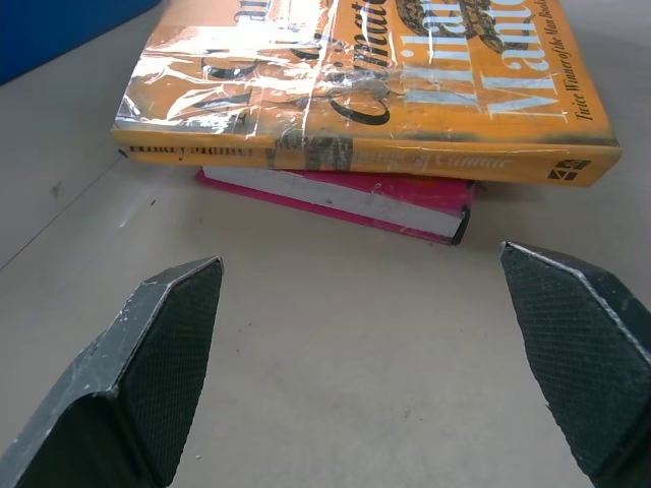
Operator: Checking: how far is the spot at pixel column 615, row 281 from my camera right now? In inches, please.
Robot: 2.9 inches.
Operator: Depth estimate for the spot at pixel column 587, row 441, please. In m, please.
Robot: 0.068 metres.
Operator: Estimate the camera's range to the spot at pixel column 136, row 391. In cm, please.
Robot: 6.0 centimetres.
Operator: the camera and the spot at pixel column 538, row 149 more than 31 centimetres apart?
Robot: No.
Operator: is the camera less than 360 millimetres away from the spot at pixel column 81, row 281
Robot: Yes.
